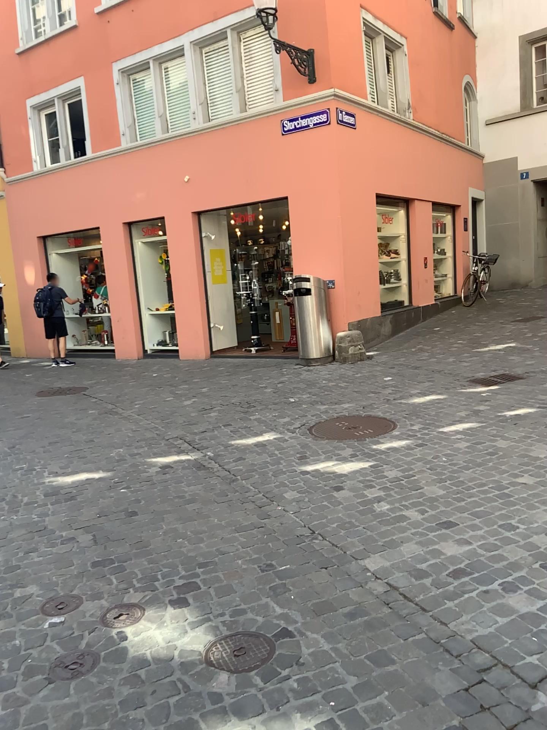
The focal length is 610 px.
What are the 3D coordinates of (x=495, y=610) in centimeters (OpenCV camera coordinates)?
(85, 94, 233)

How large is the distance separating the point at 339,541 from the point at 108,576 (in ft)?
3.69

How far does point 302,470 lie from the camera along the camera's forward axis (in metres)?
4.23

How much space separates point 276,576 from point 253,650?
1.87 ft

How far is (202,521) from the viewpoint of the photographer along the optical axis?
11.3 feet

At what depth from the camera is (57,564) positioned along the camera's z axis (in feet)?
9.83

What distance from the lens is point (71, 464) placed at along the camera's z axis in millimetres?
4777

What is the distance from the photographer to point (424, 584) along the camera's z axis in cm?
257

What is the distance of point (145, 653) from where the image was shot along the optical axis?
7.28 feet

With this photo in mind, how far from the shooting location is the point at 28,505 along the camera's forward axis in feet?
12.8

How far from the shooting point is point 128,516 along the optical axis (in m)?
3.60

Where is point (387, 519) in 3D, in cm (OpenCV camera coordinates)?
(61, 84, 327)

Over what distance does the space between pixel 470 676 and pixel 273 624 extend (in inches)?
29.3

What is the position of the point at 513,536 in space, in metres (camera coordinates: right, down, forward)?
(1.13, 0.82, 2.88)

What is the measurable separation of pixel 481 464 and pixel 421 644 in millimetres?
1935

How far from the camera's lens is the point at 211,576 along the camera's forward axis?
279 cm
